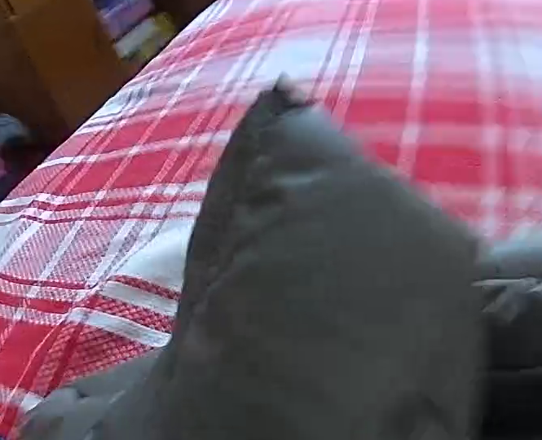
Which one's further back, the point at column 443, row 68 or the point at column 290, row 20?
point at column 290, row 20
Find the distance between the point at column 169, row 185 and the camera. Measure in millimetres. Number only.
248
How do the point at column 411, row 120 and the point at column 207, row 85 compare, which is closer to the camera?
point at column 411, row 120
Please report the distance between the lens and the point at column 420, row 142. Measure in millimetres. Number only.
216
I want to know how far the point at column 443, row 68 is from the point at column 521, row 168. Measure in millimetres. Number only.
95
